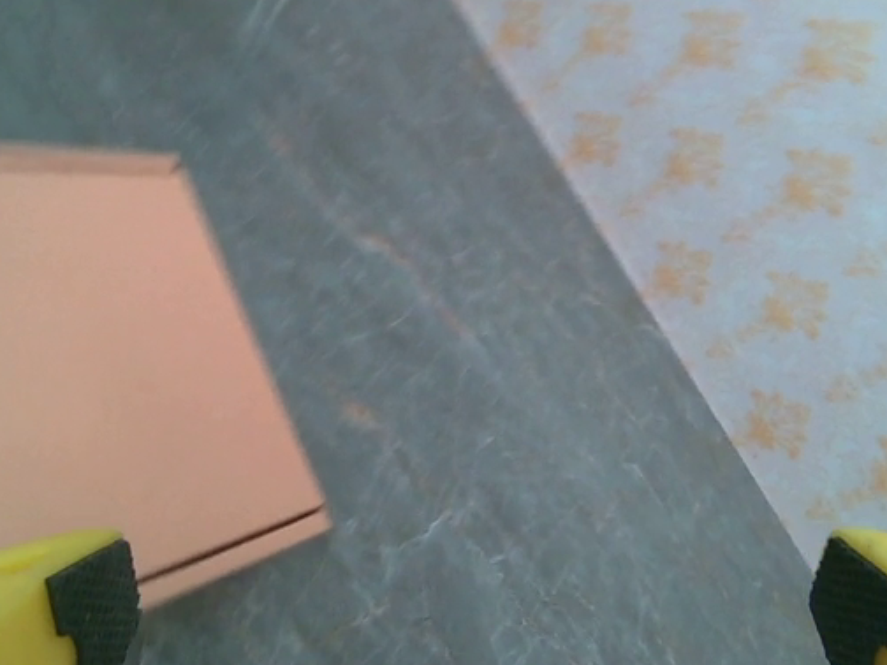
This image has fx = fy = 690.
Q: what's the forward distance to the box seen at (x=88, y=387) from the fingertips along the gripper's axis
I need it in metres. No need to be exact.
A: approximately 0.10 meters
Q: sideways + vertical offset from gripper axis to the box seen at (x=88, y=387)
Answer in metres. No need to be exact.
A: left by 0.11 meters; down by 0.04 meters
